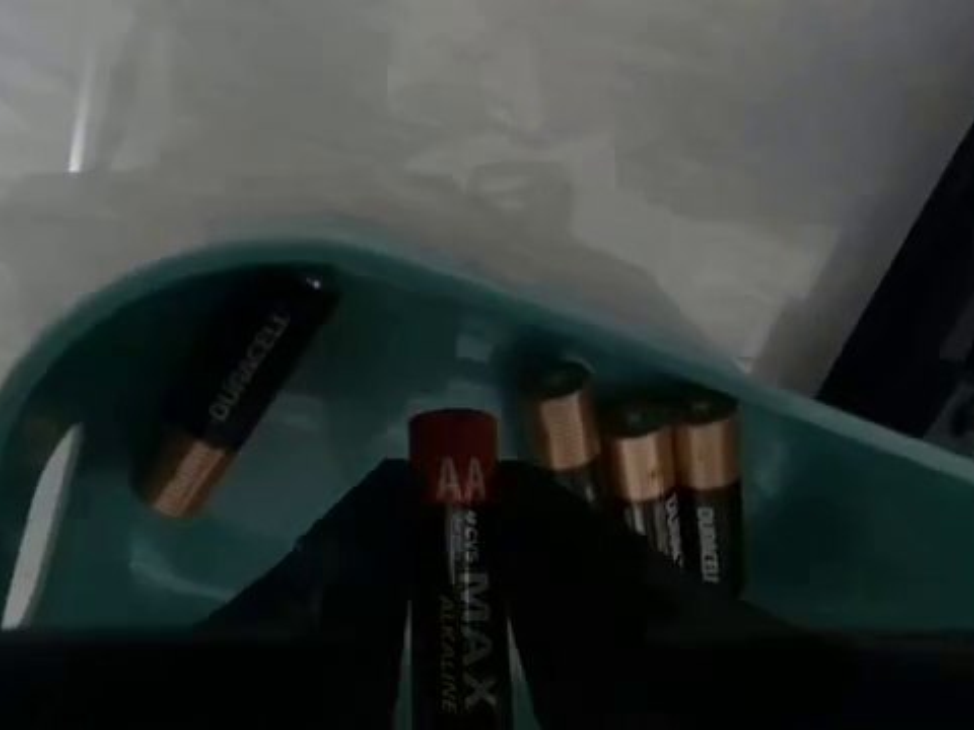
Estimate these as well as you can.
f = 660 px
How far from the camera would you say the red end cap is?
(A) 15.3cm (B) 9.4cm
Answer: B
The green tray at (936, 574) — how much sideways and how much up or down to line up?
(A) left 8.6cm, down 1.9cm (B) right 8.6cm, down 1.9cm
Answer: B
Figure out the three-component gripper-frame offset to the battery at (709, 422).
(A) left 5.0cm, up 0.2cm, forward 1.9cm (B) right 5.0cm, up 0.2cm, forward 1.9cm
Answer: B
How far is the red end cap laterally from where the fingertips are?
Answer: Left 0.2cm.
